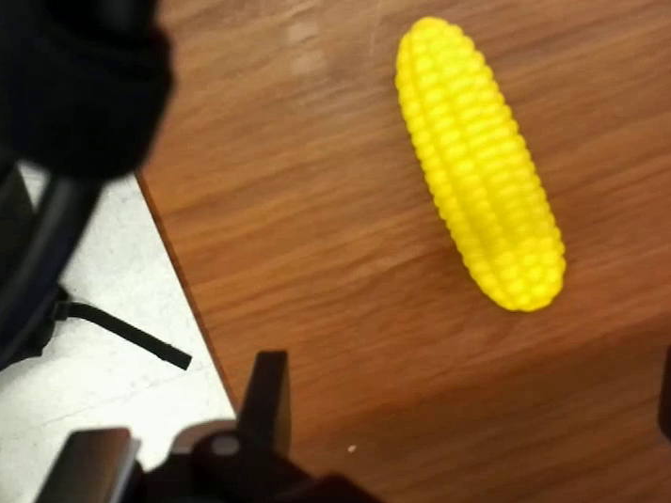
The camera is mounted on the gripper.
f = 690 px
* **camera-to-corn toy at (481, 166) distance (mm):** 199
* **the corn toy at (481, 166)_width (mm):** 30
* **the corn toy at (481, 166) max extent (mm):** 93
